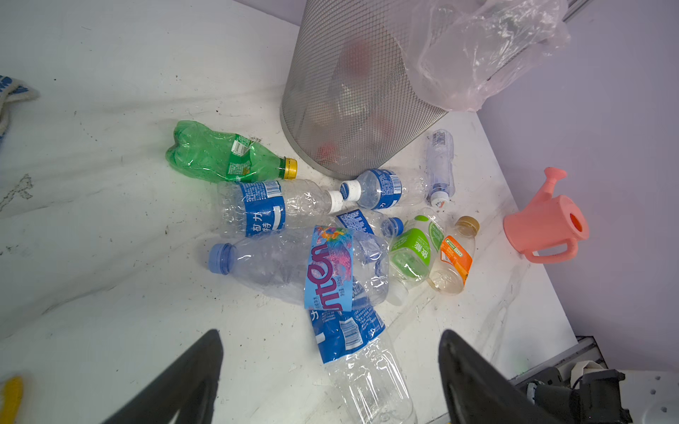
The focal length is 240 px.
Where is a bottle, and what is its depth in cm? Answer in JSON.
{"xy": [449, 274], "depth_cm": 38.8}
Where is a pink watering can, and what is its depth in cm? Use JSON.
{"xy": [550, 224], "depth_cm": 50.6}
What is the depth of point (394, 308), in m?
0.37
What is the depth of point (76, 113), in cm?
28.0
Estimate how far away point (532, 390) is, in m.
0.41
